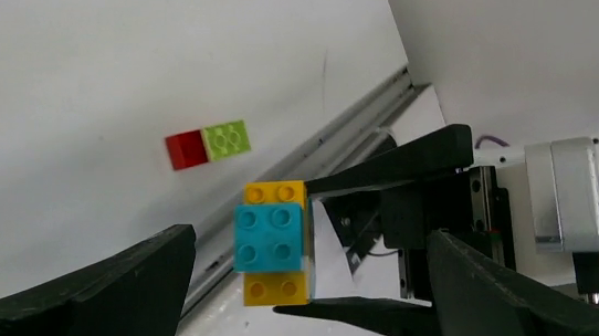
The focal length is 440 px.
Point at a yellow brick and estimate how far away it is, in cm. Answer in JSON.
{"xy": [265, 289], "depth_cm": 21.7}
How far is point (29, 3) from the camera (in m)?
0.319
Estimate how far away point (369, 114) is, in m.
0.678
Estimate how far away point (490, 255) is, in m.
0.205
